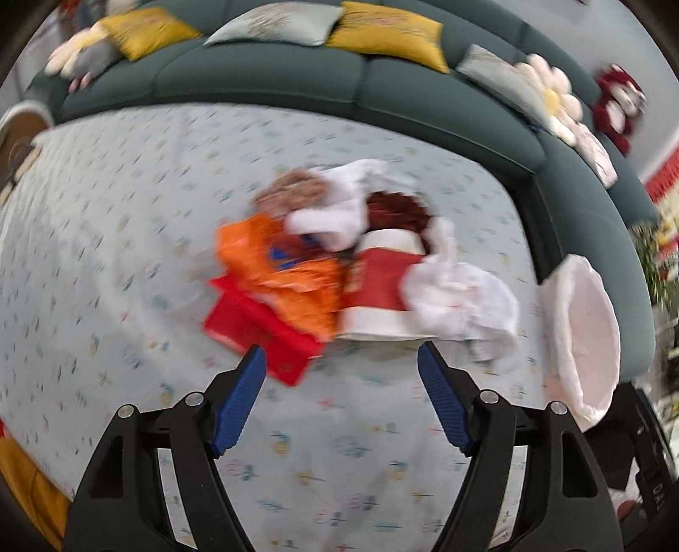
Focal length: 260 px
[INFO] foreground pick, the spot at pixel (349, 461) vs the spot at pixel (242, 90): the spot at pixel (349, 461)
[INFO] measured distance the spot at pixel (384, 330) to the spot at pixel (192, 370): 15.2 cm
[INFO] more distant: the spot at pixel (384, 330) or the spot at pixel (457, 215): the spot at pixel (457, 215)
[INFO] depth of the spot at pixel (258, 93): 60.0 cm
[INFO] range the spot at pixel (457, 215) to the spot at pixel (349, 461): 29.0 cm
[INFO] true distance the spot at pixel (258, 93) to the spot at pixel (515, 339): 82.0 cm
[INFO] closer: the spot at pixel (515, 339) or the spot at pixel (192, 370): the spot at pixel (192, 370)
